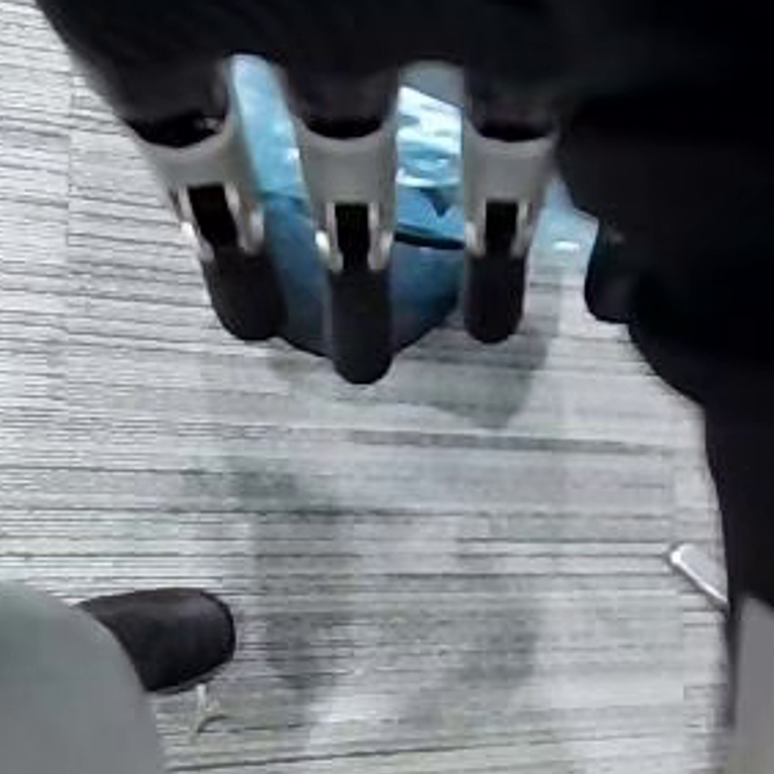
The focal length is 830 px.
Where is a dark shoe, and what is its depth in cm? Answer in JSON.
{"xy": [174, 632], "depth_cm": 52.0}
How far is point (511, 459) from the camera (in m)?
0.653
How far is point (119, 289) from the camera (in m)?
0.577
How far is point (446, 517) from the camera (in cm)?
63.2
